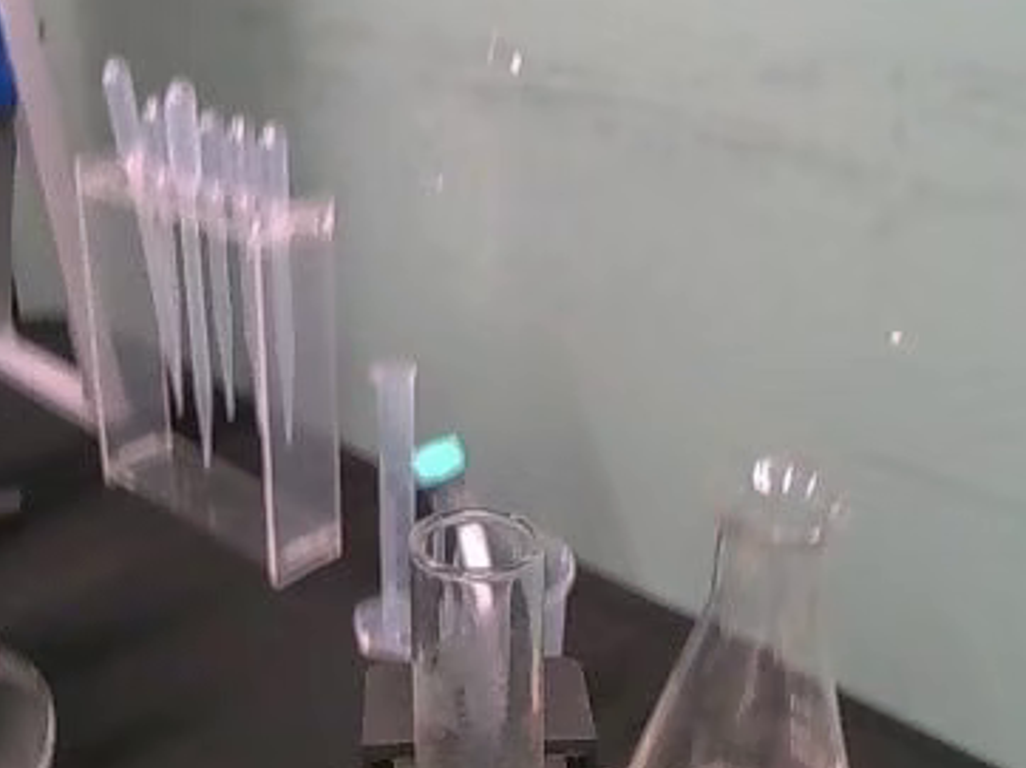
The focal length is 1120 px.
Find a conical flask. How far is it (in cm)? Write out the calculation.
Pixel: (746, 718)
Edge pixels: (657, 706), (838, 694)
Apparent size = √((838 − 657)² + (706 − 694)²) = 181 px
Physical size ≈ 5.8 cm
Depth = focal length × physical size ÷ apparent size = 1120 × 5.8 ÷ 181 = 35.9 cm
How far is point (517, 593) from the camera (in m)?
0.142
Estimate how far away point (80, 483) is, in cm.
64.3
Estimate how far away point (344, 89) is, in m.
1.007
